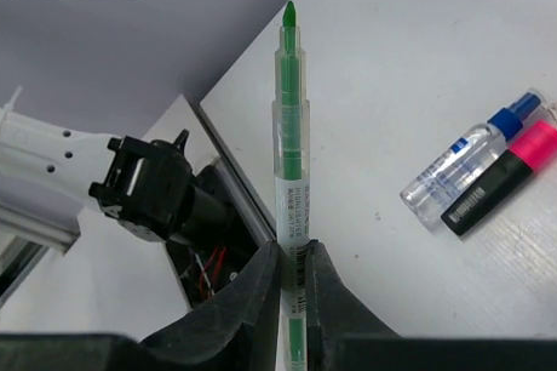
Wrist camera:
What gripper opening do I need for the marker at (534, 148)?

1.0 in

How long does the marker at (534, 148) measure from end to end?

4.1 in

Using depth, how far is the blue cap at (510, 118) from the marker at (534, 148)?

1.2 in

